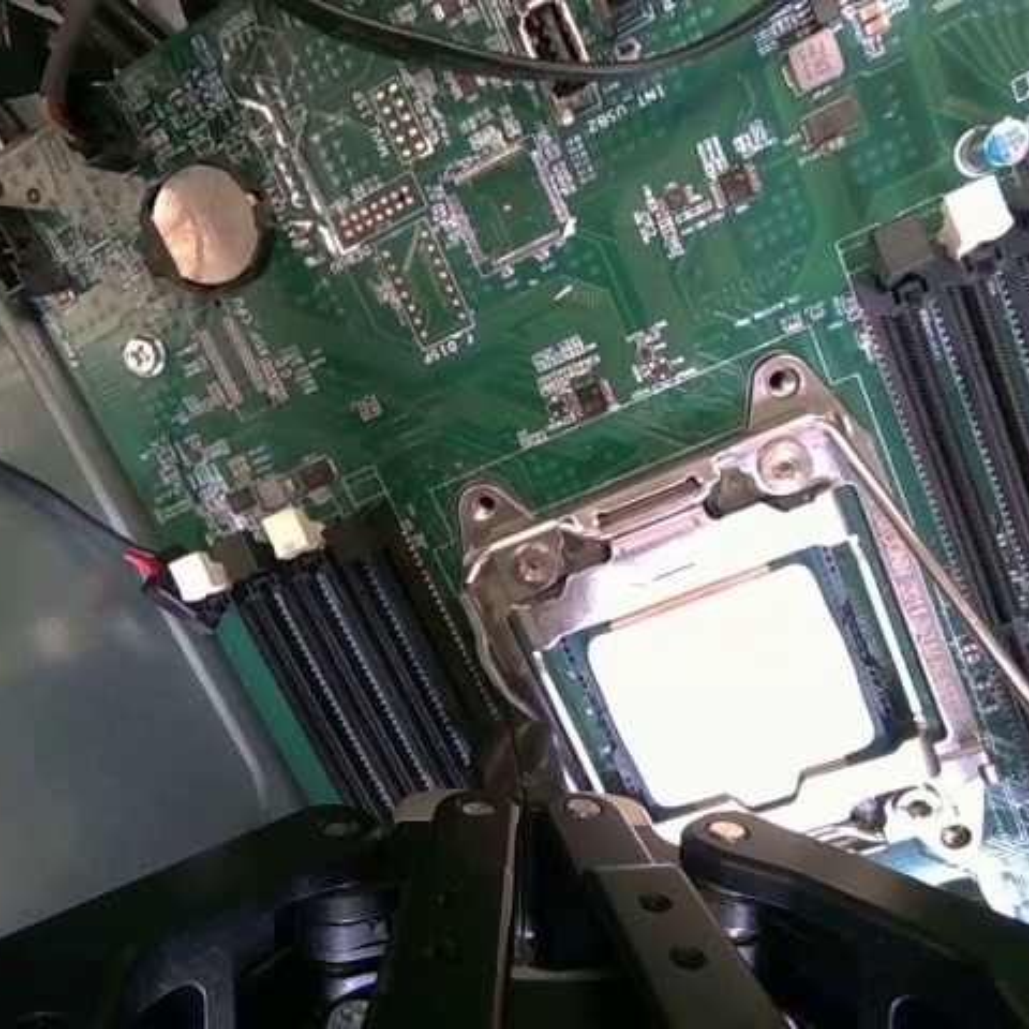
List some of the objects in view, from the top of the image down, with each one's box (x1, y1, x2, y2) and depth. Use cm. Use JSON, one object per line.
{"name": "black cable", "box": [270, 0, 793, 81], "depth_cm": 11.6}
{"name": "black cable", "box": [41, 0, 101, 111], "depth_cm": 12.0}
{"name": "silver CPU processor", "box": [457, 354, 990, 857], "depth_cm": 14.9}

